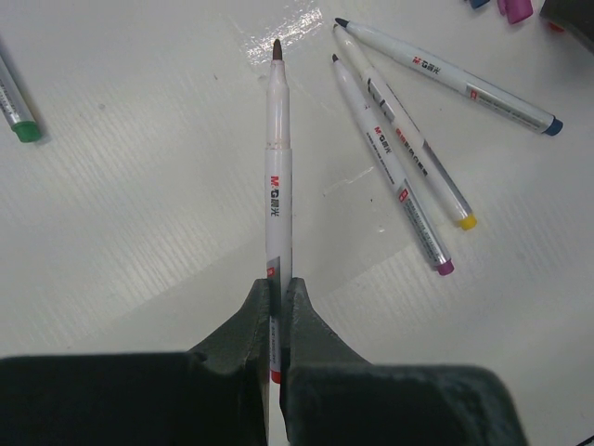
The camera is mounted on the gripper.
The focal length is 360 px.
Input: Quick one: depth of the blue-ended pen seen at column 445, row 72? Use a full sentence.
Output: The depth of the blue-ended pen seen at column 445, row 72 is 18.7 cm.
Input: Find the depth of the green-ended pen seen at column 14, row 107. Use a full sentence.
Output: Seen from the camera, the green-ended pen seen at column 14, row 107 lies at a depth of 17.5 cm.
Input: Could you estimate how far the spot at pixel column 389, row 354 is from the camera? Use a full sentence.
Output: The distance from the camera to the spot at pixel column 389, row 354 is 20.8 cm.
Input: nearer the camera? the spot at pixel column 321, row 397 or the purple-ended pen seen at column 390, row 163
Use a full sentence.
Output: Of the spot at pixel column 321, row 397 and the purple-ended pen seen at column 390, row 163, the one in front from the camera's view is the spot at pixel column 321, row 397.
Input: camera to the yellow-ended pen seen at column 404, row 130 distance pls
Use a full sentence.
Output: The distance between the lens and the yellow-ended pen seen at column 404, row 130 is 18.9 cm.
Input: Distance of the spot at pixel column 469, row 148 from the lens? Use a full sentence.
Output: From the lens, the spot at pixel column 469, row 148 is about 19.9 cm away.
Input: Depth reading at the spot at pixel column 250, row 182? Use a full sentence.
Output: The range from the camera to the spot at pixel column 250, row 182 is 19.4 cm.
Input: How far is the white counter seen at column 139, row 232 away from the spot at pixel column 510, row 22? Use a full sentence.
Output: The distance of the white counter seen at column 139, row 232 from the spot at pixel column 510, row 22 is about 23.0 cm.
